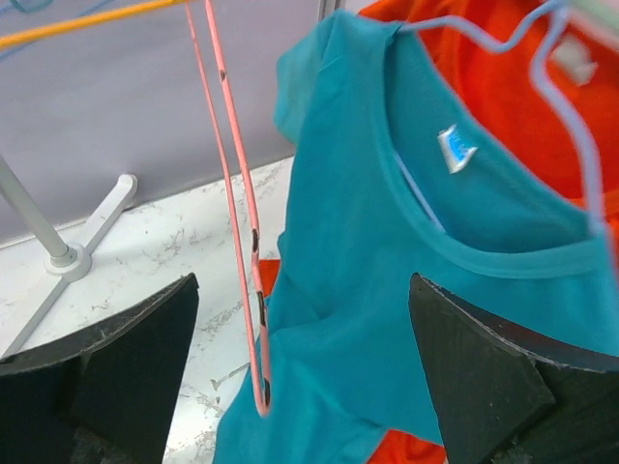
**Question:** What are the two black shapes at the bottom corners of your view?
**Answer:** They look like the fingers of my own gripper.

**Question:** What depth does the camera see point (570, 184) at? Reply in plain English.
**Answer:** From the lens, point (570, 184) is about 214 millimetres away.

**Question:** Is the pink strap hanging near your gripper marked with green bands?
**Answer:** No, the marks on the pink strap are dark, nearly black.

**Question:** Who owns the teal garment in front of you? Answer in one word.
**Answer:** Unknown

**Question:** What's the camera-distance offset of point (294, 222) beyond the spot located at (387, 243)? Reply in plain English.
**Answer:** The depth gap between the spot located at (387, 243) and the farther point (294, 222) is 176 millimetres.

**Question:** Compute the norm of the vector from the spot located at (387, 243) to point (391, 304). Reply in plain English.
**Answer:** The direct distance between the spot located at (387, 243) and point (391, 304) works out to 50 millimetres.

